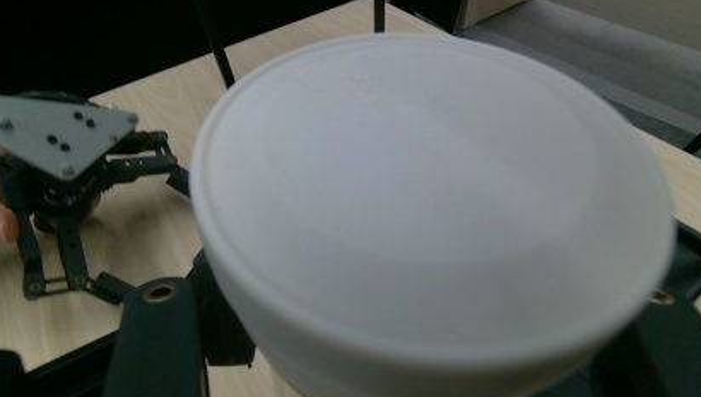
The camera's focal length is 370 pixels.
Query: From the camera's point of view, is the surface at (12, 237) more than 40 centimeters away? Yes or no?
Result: No.
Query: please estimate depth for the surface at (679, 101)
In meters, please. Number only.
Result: 1.382
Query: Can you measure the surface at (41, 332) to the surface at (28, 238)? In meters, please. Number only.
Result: 0.075
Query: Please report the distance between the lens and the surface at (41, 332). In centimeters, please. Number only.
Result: 26.8
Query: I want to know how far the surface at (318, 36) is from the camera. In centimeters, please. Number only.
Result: 50.8
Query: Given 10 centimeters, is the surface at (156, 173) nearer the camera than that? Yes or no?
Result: No.
